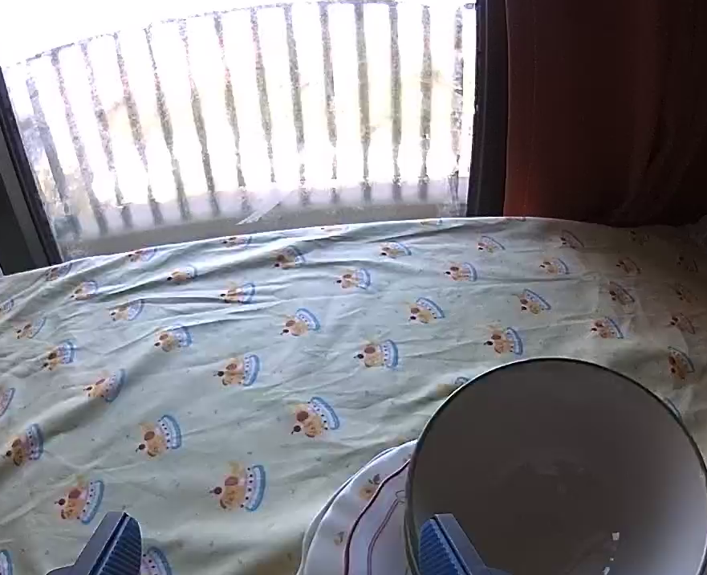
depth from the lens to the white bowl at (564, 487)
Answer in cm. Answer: 18.3 cm
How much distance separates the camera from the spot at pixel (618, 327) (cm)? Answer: 44.6 cm
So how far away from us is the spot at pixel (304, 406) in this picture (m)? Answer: 0.359 m
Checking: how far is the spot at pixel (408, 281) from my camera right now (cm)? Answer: 50.5 cm
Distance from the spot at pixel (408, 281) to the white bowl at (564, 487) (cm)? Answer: 33.5 cm
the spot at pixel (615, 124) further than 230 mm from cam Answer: yes
